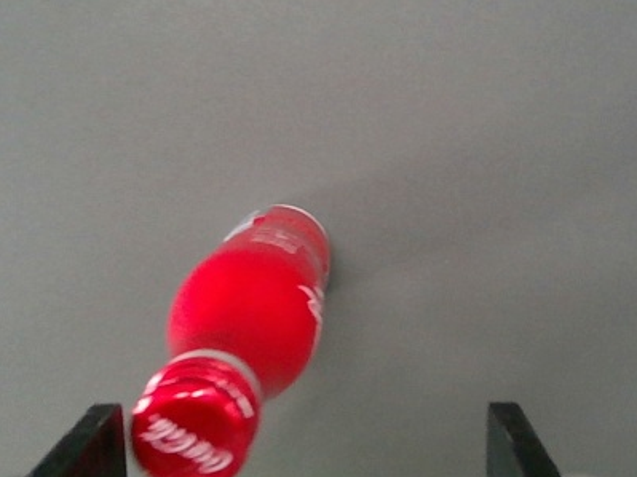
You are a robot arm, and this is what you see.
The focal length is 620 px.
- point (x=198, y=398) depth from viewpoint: 13.5 centimeters
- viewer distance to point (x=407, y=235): 32.3 centimeters
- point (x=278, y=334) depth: 17.6 centimeters
